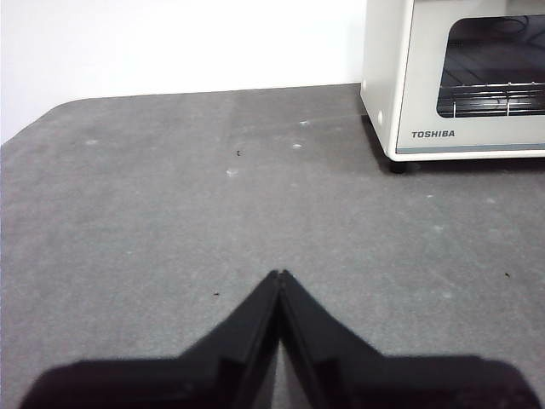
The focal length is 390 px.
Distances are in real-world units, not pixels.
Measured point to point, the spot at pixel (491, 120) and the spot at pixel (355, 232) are 0.174 metres apart.
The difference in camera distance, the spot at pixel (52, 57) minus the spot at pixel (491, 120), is 0.301 metres.
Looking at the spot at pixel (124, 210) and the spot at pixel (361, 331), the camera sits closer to the spot at pixel (361, 331).
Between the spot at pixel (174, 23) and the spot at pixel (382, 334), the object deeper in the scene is the spot at pixel (174, 23).
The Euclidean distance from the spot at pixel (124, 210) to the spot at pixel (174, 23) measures 0.401 metres.
